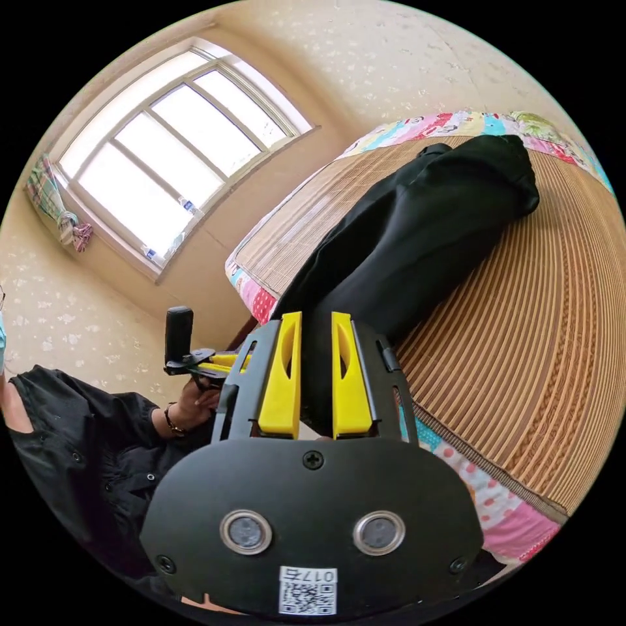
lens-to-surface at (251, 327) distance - 174.6 cm
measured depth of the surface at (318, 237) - 42.9 cm
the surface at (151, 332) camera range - 104.6 cm
